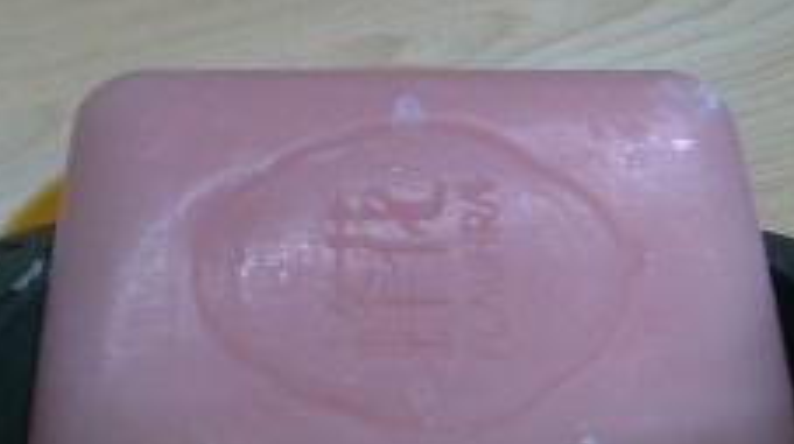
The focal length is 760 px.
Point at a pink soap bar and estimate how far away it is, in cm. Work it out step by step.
Location: (410, 330)
Edge pixels: (47, 312), (774, 312)
Apparent size = 774 − 47 = 727 px
True size ≈ 7.6 cm
Depth = focal length × true size / apparent size = 760 × 7.6 / 727 = 7.9 cm
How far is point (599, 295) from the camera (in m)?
0.078
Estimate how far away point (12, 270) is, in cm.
8.3
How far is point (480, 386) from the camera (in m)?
0.074
